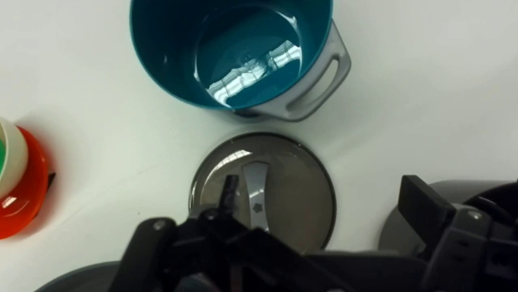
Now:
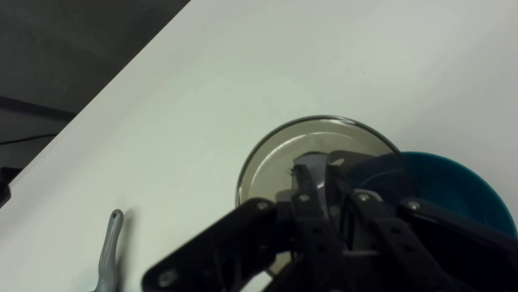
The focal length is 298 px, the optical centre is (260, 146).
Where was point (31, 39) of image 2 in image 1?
out of view
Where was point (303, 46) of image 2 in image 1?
out of view
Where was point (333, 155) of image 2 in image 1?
moved
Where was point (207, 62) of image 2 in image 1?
out of view
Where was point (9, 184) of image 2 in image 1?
out of view
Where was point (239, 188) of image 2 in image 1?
moved
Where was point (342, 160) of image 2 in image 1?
moved
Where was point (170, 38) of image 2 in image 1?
out of view
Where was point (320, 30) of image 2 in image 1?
out of view
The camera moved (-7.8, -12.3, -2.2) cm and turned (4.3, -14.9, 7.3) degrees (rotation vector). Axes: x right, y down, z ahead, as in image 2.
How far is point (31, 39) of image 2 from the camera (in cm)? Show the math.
Same point in image 1: out of view, so can't triangulate
Depth by eye ~ 84.1 cm
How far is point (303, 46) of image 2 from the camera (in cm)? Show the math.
Same point in image 1: out of view, so can't triangulate
Depth by eye ~ 32.5 cm
